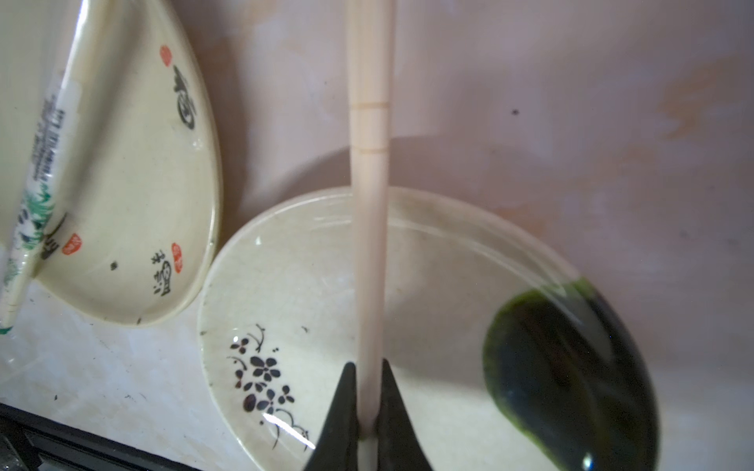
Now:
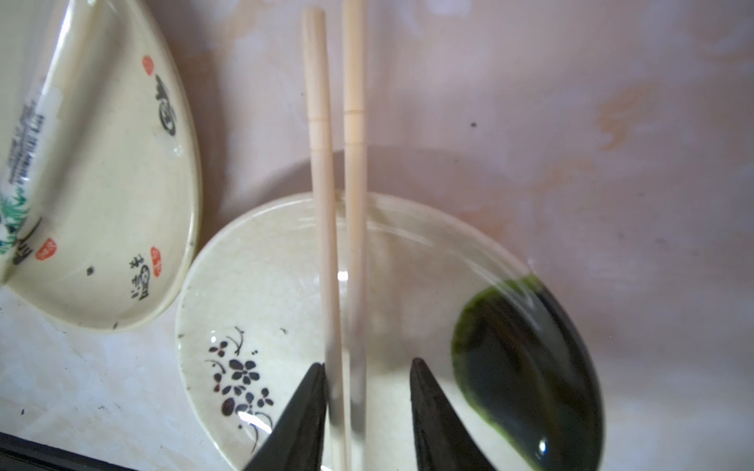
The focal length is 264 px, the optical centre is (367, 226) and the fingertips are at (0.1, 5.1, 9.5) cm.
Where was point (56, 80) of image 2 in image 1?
[75, 74]
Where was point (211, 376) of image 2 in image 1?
[233, 372]
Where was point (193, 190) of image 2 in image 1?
[213, 185]
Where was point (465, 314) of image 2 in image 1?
[500, 317]
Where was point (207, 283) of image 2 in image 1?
[228, 281]
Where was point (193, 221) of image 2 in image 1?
[214, 218]
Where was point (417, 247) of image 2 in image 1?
[449, 246]
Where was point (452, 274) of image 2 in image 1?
[489, 275]
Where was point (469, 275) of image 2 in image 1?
[508, 276]
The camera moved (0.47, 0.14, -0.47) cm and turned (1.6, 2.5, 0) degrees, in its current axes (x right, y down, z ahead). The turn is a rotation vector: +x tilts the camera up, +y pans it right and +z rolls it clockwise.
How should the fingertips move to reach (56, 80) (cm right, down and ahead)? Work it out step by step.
Match in image 1: (75, 74)
Lens distortion: small
With the camera's turn undone = (75, 74) rotated by (-1.6, -2.5, 0) degrees = (53, 76)
Disparity in y = 76 - 80 = -4 px, too small to triangulate
Estimated depth ≈ 8.0 cm
Right of the camera ≈ -9.4 cm
Down from the camera ≈ -4.1 cm
Offset = (right, down, depth) - fingertips = (-9.4, -4.1, 8.0) - (0.1, 5.1, 9.5) = (-9.5, -9.2, -1.5) cm
Between the fingers? no
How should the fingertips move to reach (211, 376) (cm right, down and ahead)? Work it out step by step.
Match in image 1: (233, 372)
Lens distortion: small
With the camera's turn undone = (233, 372) rotated by (-1.6, -2.5, 0) degrees = (216, 385)
Disparity in y = 385 - 376 = 9 px, too small to triangulate
Estimated depth ≈ 11.2 cm
Right of the camera ≈ -6.6 cm
Down from the camera ≈ 5.9 cm
Offset = (right, down, depth) - fingertips = (-6.6, 5.9, 11.2) - (0.1, 5.1, 9.5) = (-6.7, 0.8, 1.7) cm
Between the fingers? no
